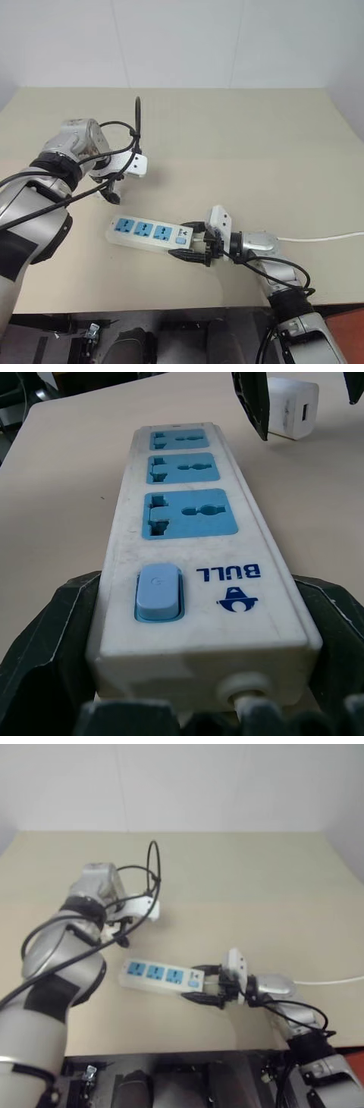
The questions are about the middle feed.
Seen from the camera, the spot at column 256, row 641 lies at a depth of six centimetres.
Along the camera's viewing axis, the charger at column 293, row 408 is twenty-two centimetres out.
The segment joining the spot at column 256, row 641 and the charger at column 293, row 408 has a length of twenty-one centimetres.
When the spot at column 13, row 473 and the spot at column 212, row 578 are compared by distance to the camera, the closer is the spot at column 212, row 578.
